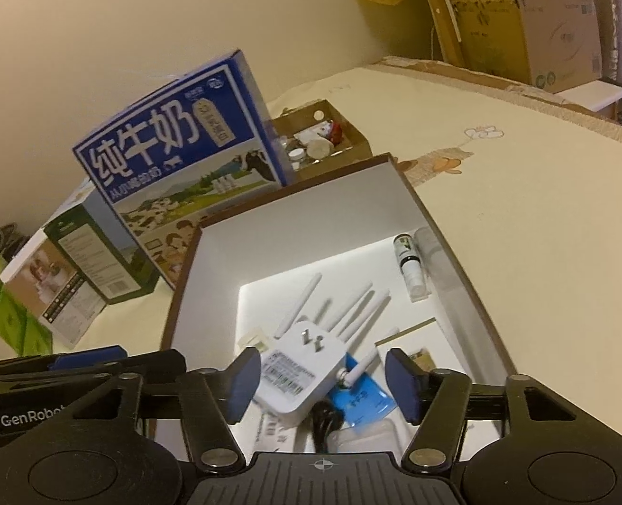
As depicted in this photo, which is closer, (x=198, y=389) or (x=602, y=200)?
(x=198, y=389)

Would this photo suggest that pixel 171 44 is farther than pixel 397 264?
Yes

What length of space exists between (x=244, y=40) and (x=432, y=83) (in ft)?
2.076

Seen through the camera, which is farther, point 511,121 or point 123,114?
point 511,121

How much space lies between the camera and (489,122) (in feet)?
1.980

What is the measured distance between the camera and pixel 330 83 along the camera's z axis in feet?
3.647

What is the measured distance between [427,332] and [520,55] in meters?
0.805

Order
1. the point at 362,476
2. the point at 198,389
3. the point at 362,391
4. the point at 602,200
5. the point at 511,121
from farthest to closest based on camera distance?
the point at 511,121
the point at 602,200
the point at 362,391
the point at 198,389
the point at 362,476

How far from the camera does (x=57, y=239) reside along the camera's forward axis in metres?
0.495

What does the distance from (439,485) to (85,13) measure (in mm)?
1321

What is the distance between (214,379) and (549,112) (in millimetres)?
771

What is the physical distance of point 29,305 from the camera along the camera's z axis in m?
0.470

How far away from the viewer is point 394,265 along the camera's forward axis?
0.416 meters

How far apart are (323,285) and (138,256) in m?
0.334

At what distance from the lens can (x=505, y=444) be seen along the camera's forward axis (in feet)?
0.177

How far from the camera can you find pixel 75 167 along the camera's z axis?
1015 mm

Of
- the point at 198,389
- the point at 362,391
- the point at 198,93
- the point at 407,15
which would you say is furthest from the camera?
the point at 407,15

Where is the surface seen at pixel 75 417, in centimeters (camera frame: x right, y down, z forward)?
(-5.5, 3.7, 6.2)

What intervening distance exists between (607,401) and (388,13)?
135.2 cm

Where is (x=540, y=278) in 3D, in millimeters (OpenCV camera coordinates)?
(250, 26, 328)

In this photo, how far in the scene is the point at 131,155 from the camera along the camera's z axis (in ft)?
1.203

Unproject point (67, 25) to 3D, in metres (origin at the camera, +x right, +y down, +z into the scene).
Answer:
(-0.791, -0.745, 0.760)

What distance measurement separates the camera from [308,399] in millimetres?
269
